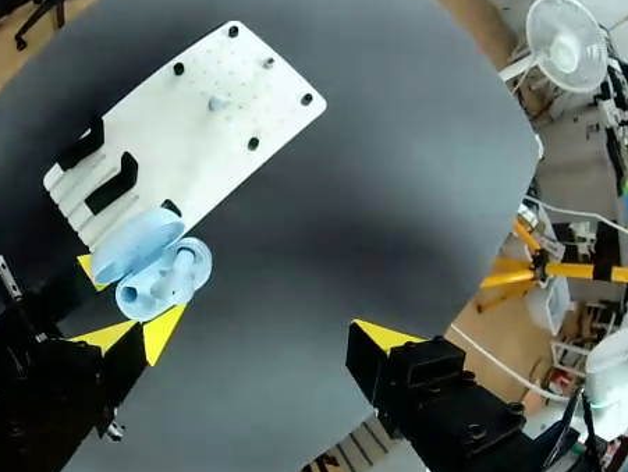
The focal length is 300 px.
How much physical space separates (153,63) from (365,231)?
31.0cm

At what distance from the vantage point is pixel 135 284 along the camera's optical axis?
0.114m

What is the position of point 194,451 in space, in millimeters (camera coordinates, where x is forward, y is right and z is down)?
(275, -133, 276)

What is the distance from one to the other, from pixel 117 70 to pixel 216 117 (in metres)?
0.142

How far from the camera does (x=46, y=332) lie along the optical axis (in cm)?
10.5

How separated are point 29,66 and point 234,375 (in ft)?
1.582

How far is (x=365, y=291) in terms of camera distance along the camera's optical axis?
1.090ft

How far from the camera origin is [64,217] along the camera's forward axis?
0.231 metres

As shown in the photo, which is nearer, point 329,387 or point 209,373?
point 209,373

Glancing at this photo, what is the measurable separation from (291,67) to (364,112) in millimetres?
100

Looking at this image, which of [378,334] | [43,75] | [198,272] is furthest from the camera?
[43,75]

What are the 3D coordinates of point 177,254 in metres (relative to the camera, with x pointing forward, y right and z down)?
(0.118, -0.059, 0.008)

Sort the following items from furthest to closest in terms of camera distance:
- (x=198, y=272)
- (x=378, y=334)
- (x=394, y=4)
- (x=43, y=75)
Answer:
(x=394, y=4) > (x=43, y=75) > (x=198, y=272) > (x=378, y=334)

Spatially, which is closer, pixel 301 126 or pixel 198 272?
pixel 198 272

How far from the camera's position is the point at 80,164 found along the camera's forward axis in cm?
22.9

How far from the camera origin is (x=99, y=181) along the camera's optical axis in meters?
0.237

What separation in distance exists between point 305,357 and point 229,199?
7.55 inches

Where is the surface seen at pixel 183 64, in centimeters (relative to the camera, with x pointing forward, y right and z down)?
(25.1, -13.1, -18.3)

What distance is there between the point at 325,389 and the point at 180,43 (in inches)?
17.54

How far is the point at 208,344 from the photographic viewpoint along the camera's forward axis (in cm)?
28.1

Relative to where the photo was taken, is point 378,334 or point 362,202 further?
point 362,202

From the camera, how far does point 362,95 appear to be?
33.0 cm

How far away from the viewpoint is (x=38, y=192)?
218 millimetres
